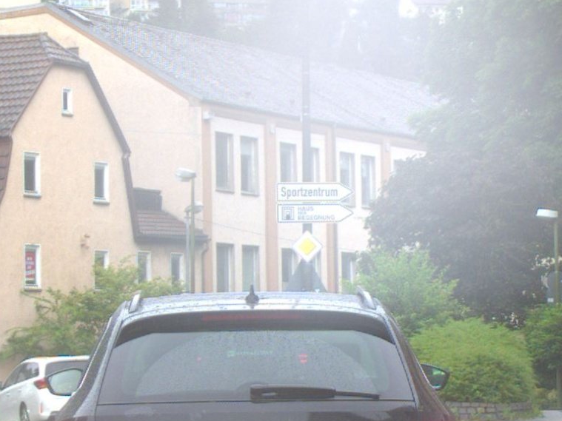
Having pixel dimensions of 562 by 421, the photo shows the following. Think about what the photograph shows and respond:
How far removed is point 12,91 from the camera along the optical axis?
75.4m

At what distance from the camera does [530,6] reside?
7770cm

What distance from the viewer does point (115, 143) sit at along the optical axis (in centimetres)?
7784

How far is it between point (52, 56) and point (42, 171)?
12.9 ft

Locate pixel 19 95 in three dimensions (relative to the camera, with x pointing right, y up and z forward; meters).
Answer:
(-7.76, 3.39, 75.16)

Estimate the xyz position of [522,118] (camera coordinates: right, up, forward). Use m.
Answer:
(7.40, 2.82, 78.44)

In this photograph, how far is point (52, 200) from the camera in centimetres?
7454

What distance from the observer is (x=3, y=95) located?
75.7 m

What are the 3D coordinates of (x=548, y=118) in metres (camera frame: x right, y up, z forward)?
(8.06, 2.77, 77.34)

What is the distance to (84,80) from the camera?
7633 cm

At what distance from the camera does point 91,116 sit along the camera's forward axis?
252 ft

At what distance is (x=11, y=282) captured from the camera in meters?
72.9

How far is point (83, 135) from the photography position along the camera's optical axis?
7619cm
